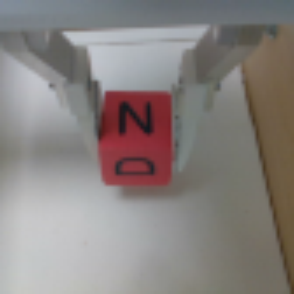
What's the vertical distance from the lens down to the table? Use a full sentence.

The camera is 21.1cm above the table.

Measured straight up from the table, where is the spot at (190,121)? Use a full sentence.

Relative to the table, the height of the spot at (190,121) is 4.9cm.

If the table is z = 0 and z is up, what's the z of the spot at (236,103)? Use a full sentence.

Measured up from the table, the spot at (236,103) is at 0.0cm.

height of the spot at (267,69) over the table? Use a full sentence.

The spot at (267,69) is 4.1cm above the table.

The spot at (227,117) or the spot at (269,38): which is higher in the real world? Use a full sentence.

Of the spot at (227,117) and the spot at (269,38), the spot at (269,38) is higher.

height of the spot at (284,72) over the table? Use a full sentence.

Relative to the table, the height of the spot at (284,72) is 5.8cm.

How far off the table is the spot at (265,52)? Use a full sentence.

The spot at (265,52) is 4.5cm above the table.

